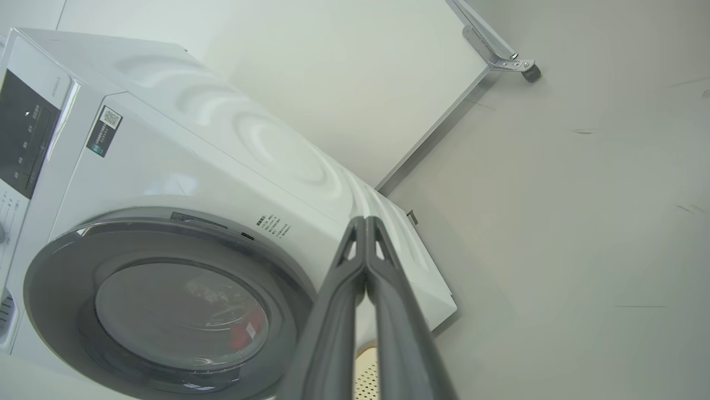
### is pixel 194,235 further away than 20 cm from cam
Yes

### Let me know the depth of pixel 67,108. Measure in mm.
Roughly 300 mm from the viewpoint.

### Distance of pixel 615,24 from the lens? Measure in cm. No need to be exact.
Maybe 65 cm.

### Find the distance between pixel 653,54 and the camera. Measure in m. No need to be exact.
0.52 m.

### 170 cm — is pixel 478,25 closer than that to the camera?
Yes

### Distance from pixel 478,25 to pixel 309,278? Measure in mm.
Somewhere around 932 mm.

